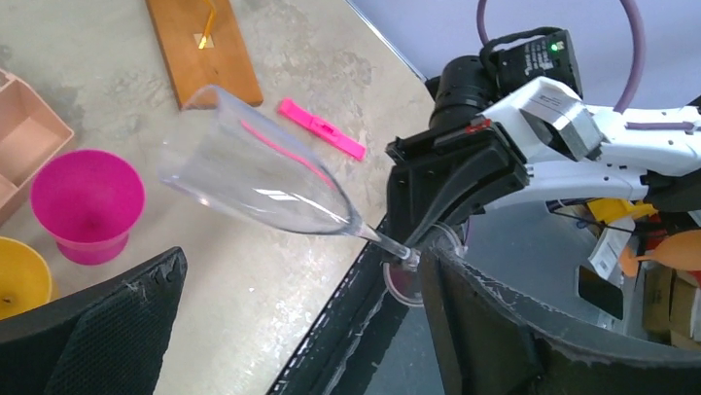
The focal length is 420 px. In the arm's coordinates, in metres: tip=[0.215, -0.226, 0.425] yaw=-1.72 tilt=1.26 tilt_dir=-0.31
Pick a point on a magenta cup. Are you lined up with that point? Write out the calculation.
Magenta cup: at (87, 186)
Spot straight below the gripper: (169, 324)
Gap right in the picture ≈ -0.103 m
Gap up in the picture ≈ 0.116 m
Picture right, in the arm's axes = (cos(yaw), sin(yaw)) = (cos(-1.72), sin(-1.72)) = (-0.149, -0.989)
Picture up, in the arm's axes = (-sin(yaw), cos(yaw)) = (0.989, -0.149)
Move = gap right · picture right + gap up · picture up = -0.103 · (-0.149, -0.989) + 0.116 · (0.989, -0.149) = (0.130, 0.085) m
New position = tip + move = (0.215, -0.226) + (0.130, 0.085) = (0.345, -0.141) m
Distance to move = √(0.130² + 0.085²) = 0.155 m
Lined up (within 0.02 m)? 0.155 ≥ 0.02, so no
